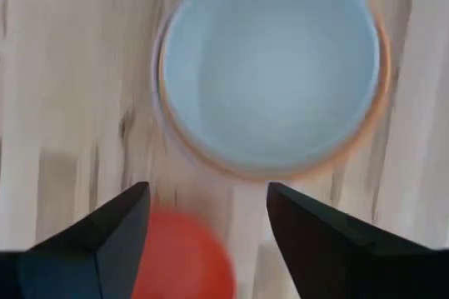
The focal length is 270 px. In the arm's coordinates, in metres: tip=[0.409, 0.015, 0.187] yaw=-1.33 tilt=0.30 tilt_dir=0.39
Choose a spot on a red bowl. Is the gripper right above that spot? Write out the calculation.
Red bowl: pixel (184, 258)
Where the gripper would land: (204, 164)
Gap right in the picture ≈ -0.020 m
Gap up in the picture ≈ -0.118 m
Picture right, in the arm's axes = (cos(yaw), sin(yaw)) = (cos(-1.33), sin(-1.33)) = (0.238, -0.971)
Picture up, in the arm's axes = (-sin(yaw), cos(yaw)) = (0.971, 0.238)
Move = gap right · picture right + gap up · picture up = -0.020 · (0.238, -0.971) + (-0.118) · (0.971, 0.238) = (-0.119, -0.009) m
Goal = tip + move = (0.409, 0.015) + (-0.119, -0.009) = (0.290, 0.006) m
Length of the move = √((-0.119)² + (-0.009)²) = 0.119 m
Lined up (within 0.02 m)? 0.119 ≥ 0.02, so no
